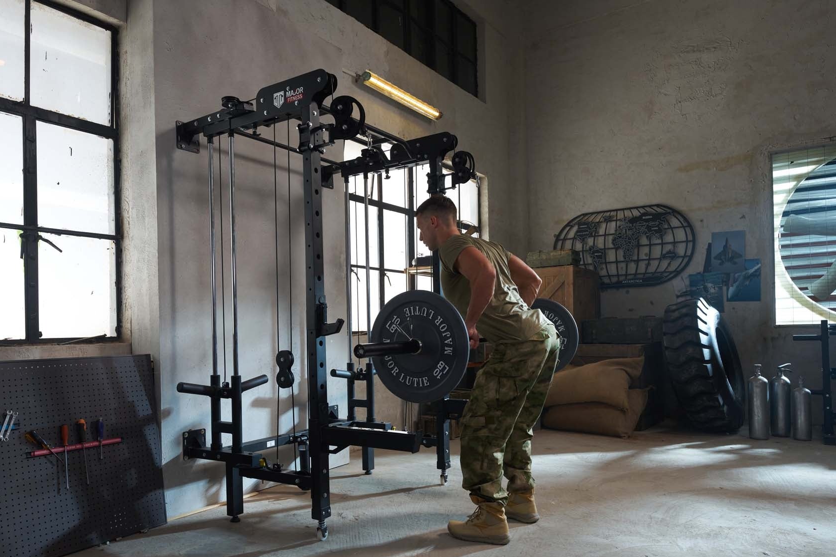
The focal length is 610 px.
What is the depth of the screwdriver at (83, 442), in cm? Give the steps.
Edges: (82, 418), (86, 483)
True size across the line of sight ~ 29.6 cm
Size in the image = sqrt((86 - 82)**2 + (483 - 418)**2) = 65 px
Depth = focal length * true size / size in the image = 610 * 29.6 / 65 = 277.8 cm
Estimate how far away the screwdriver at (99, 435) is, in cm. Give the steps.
Edges: (100, 417), (100, 458)
True size across the line of sight ~ 19.0 cm
Size in the image = 458 - 417 = 41 px
Depth = focal length * true size / size in the image = 610 * 19.0 / 41 = 282.7 cm
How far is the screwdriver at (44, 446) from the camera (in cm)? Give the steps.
Edges: (26, 431), (58, 492)
True size across the line of sight ~ 29.4 cm
Size in the image = sqrt((58 - 26)**2 + (492 - 431)**2) = 69 px
Depth = focal length * true size / size in the image = 610 * 29.4 / 69 = 259.9 cm
